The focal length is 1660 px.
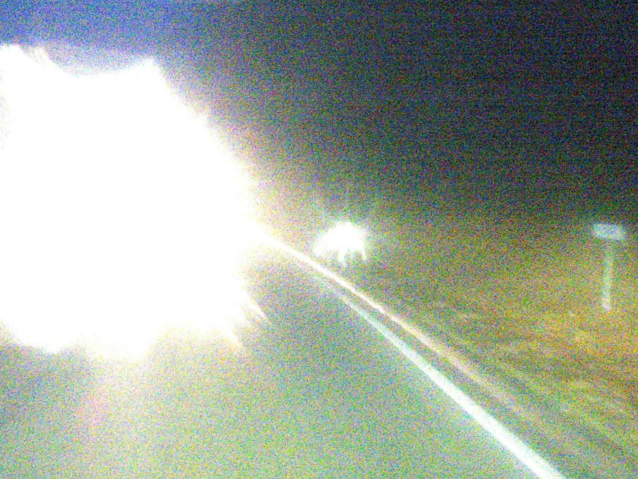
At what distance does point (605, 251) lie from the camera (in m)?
19.8

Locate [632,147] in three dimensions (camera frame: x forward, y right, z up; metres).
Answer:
(27.62, 5.18, 1.51)

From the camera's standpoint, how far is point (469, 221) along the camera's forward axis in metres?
34.8

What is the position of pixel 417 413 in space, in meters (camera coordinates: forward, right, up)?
(11.61, 0.68, -1.20)

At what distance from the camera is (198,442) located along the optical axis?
10.3m

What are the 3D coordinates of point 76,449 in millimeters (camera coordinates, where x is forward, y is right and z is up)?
(9794, -1428, -1229)

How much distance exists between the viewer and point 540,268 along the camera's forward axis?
22013 millimetres

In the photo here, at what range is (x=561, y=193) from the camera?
1213 inches

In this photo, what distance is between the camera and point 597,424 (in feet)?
34.5

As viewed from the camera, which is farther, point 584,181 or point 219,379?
point 584,181

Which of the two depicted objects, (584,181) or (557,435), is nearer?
(557,435)

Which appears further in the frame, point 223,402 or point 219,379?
point 219,379

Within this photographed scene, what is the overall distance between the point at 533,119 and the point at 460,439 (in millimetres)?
31567

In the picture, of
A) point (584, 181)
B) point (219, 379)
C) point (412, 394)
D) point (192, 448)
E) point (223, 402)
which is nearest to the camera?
point (192, 448)

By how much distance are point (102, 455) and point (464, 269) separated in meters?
19.1

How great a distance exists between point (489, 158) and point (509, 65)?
4514 mm

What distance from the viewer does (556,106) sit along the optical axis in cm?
3576

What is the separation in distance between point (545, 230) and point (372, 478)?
56.0ft

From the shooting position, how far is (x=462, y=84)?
166 feet

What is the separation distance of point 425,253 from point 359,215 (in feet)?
15.7

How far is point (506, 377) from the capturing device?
13.4 meters

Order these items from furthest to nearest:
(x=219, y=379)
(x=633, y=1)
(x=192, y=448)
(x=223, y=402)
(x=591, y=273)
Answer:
(x=633, y=1)
(x=591, y=273)
(x=219, y=379)
(x=223, y=402)
(x=192, y=448)

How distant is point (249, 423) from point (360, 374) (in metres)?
3.35
